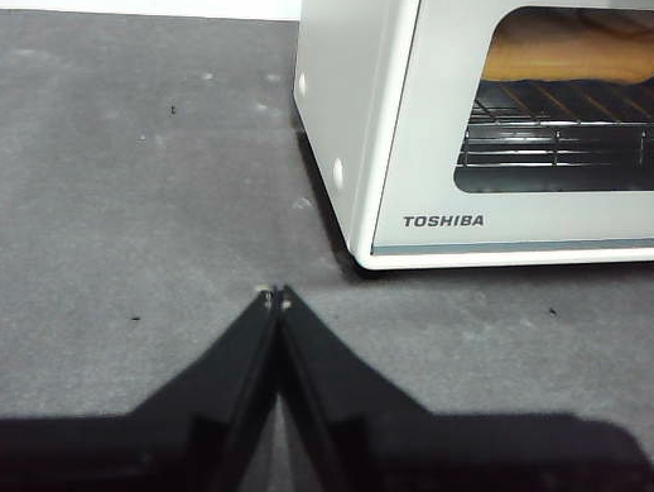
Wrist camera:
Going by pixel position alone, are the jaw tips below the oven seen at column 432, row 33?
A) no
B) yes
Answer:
B
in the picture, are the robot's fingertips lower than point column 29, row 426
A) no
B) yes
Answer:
A
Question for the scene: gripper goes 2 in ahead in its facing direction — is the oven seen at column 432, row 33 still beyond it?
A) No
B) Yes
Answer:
B
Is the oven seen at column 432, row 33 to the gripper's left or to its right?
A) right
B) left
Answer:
A
